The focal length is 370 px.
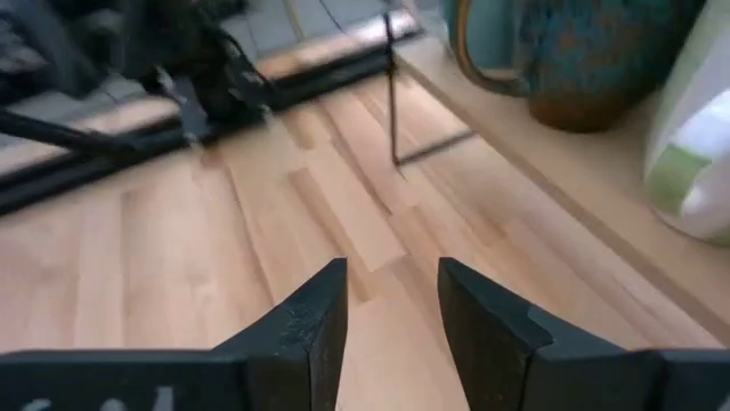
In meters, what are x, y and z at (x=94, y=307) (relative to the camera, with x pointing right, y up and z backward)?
(-0.267, -0.100, -0.366)

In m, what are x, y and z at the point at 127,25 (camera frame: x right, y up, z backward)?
(-0.147, 0.113, -0.230)

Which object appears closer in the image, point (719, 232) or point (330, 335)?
point (330, 335)

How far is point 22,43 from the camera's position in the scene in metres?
0.248

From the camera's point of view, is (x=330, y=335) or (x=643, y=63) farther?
(x=643, y=63)

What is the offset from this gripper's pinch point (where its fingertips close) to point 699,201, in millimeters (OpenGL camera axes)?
(136, 21, -50)

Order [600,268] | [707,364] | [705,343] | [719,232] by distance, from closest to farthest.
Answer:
[707,364] < [719,232] < [705,343] < [600,268]

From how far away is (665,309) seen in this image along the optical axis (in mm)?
297

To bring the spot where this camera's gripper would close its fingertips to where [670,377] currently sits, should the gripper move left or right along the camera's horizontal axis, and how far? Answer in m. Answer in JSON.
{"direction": "right", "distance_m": 0.020}

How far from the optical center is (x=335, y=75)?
0.574 m

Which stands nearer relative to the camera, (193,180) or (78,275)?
(78,275)

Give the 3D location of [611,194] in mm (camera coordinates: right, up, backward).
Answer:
(135, 7, -199)

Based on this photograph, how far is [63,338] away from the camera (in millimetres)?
347

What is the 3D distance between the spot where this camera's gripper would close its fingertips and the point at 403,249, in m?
0.261

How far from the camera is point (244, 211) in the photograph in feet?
1.406

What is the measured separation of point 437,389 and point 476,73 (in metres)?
0.224

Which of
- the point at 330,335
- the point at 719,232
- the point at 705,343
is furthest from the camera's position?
the point at 705,343

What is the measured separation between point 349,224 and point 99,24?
0.866 ft

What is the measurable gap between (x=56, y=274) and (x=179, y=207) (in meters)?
0.142

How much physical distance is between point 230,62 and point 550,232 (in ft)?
1.421

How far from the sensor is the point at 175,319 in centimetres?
34.7

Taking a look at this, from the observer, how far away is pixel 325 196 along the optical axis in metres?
0.428

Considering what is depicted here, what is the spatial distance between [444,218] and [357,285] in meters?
0.116

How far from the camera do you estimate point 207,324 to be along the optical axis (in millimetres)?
339

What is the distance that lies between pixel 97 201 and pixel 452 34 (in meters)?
0.484

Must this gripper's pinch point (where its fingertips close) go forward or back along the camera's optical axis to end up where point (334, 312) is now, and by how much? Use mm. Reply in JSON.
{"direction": "back", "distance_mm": 29}

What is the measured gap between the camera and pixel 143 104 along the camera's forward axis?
615 mm
